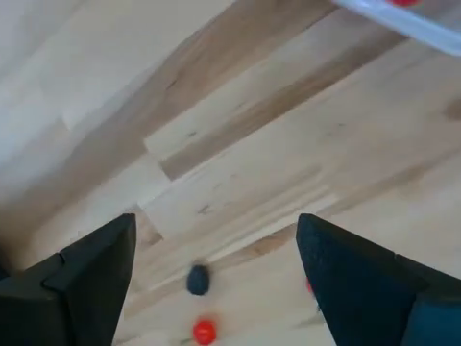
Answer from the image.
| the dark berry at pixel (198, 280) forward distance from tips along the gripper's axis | 17.5 cm. |
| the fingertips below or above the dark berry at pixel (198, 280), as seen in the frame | Above. |
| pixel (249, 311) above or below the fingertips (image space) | Below. |
